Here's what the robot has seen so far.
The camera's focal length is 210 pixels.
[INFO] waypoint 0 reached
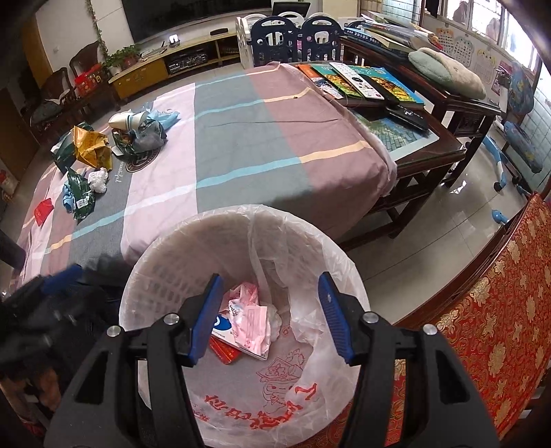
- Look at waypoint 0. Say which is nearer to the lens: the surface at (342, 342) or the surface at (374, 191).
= surface at (342, 342)
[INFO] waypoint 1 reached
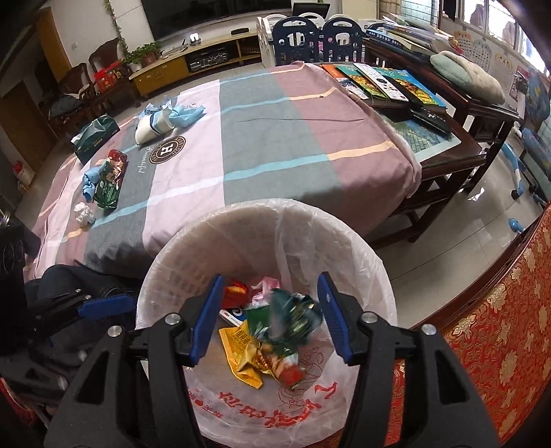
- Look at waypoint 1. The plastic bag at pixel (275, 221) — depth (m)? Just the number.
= 0.249
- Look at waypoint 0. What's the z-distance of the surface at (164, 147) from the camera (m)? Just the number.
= 0.345
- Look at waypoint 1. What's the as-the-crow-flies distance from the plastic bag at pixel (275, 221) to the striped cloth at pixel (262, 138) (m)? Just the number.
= 0.161
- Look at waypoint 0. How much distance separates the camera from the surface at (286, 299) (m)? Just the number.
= 0.340
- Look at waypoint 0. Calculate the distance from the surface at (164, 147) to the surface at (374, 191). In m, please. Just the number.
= 0.376
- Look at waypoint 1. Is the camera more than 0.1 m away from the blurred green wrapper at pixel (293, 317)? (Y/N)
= Y
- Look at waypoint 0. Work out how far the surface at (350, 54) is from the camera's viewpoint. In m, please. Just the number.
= 0.607
